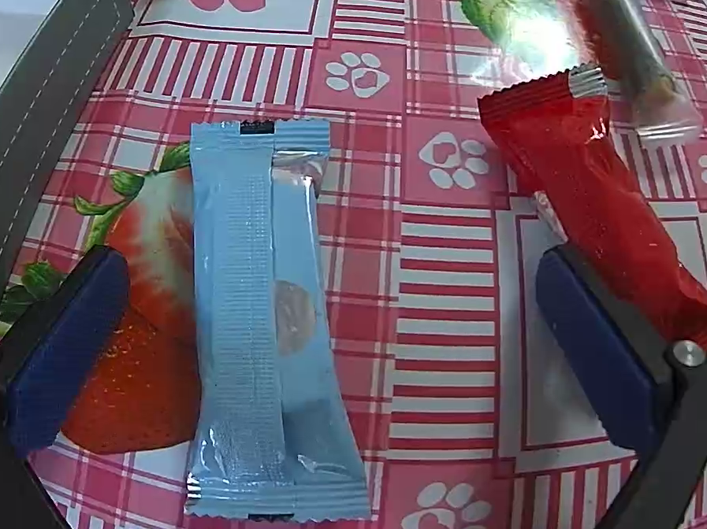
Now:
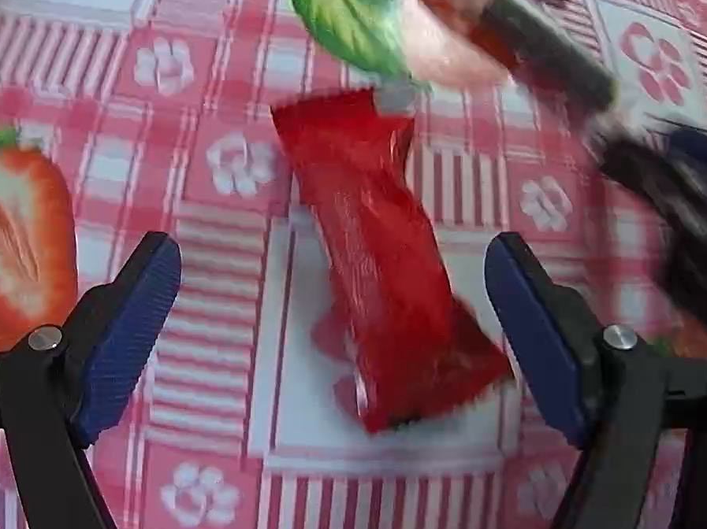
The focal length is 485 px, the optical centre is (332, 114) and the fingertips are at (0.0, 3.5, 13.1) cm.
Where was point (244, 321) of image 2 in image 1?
[483, 315]
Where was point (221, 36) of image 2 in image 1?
[407, 46]
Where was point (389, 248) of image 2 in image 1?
[619, 216]
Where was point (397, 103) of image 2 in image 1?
[588, 86]
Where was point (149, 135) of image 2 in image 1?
[355, 140]
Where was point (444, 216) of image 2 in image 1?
[643, 190]
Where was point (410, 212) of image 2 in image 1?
[627, 182]
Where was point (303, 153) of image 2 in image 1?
[517, 139]
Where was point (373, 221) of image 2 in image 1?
[600, 191]
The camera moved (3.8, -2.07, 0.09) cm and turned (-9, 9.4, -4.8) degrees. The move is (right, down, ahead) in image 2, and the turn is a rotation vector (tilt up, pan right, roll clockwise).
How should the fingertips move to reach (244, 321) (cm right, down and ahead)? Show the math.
Match in image 1: (483, 315)
Lens distortion: too large to triangulate
Estimated depth ≈ 11.7 cm
Right of the camera ≈ -2.3 cm
Down from the camera ≈ 5.4 cm
Offset = (right, down, depth) - fingertips = (-2.3, 5.4, 11.7) - (0.0, 3.5, 13.1) = (-2.3, 1.9, -1.4) cm
If I closed now, would that point be between the fingertips? maybe
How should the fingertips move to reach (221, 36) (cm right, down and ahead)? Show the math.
Match in image 1: (407, 46)
Lens distortion: small
With the camera's turn undone = (407, 46) rotated by (9, -9.4, 4.8) degrees = (337, -29)
Shift in x = 337 - 221 = 116 px
Pixels from centre = 337 - 332 = 5 px
Depth = (focal length * move right - pixels from centre * move ahead) / shift = (485 * 3.8 - 5 * 0.09) / 116 = (1843 - 0.45) / 116 = 1842.55 / 116 = 15.9 cm
Right of the camera = (x - centre x) * depth / focal length = (221 - 332) * 15.9 / 485 = -3.6 cm
Down from the camera = (y - centre y) * depth / focal length = (36 - 114) * 15.9 / 485 = -2.6 cm
Offset = (right, down, depth) - fingertips = (-3.6, -2.6, 15.9) - (0.0, 3.5, 13.1) = (-3.6, -6.1, 2.8) cm
If I closed now, would that point be between the fingertips? no
